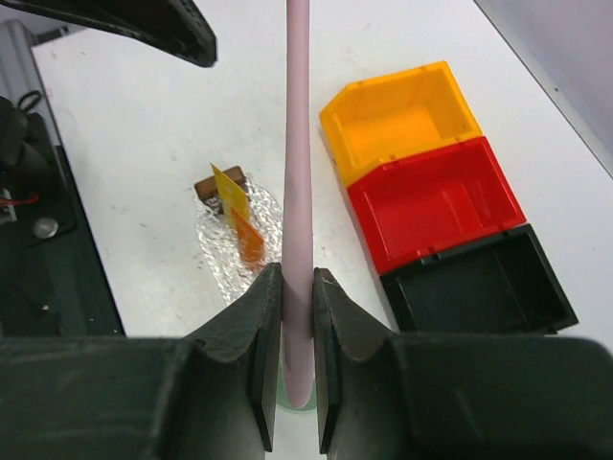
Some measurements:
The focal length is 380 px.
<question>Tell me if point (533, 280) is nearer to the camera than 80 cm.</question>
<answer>yes</answer>
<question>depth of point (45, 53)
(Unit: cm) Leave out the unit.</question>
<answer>59.9</answer>
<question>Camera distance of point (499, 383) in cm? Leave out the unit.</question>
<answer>3.1</answer>
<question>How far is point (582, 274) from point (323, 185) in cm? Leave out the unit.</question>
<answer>36.9</answer>
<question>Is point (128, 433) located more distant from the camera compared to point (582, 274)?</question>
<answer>no</answer>
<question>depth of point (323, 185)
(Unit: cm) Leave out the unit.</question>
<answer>53.4</answer>
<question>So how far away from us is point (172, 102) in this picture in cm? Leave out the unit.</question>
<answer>57.3</answer>
